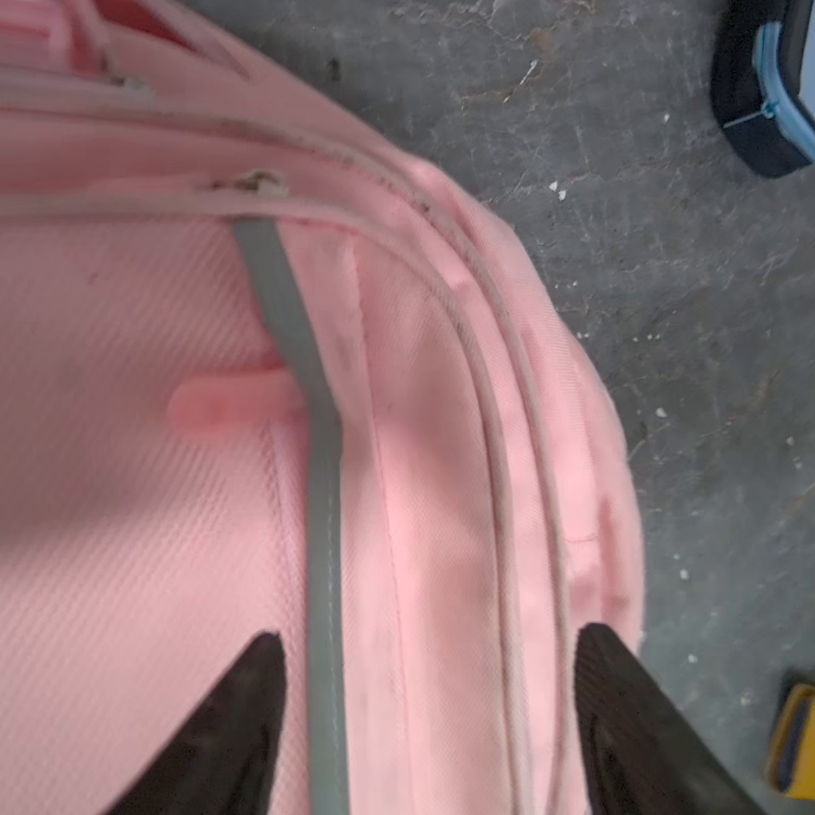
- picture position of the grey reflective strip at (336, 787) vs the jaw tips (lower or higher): lower
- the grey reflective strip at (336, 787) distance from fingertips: 8 cm
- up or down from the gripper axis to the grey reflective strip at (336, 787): down
